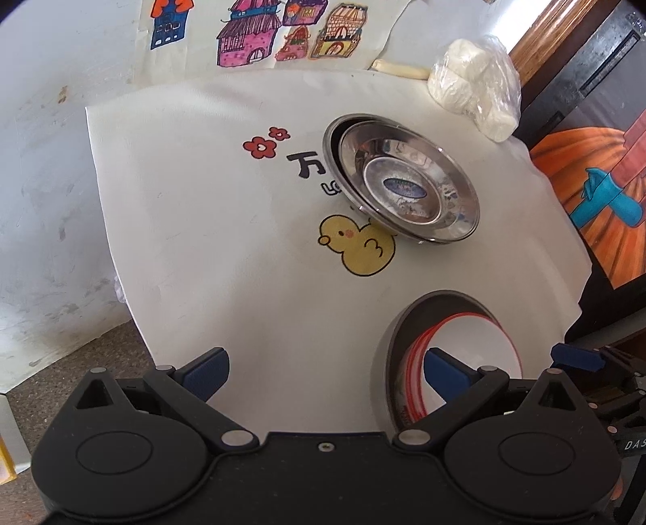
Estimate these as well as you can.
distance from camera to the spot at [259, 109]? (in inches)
It's 11.0 in away.
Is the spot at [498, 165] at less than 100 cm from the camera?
Yep
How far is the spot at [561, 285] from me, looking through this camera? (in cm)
I'd estimate 36.6 cm.
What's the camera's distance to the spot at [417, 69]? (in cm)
It's 44.1 cm away.
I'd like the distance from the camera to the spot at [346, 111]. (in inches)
13.1 in from the camera.
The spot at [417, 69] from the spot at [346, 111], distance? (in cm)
Close to 25.5 cm.
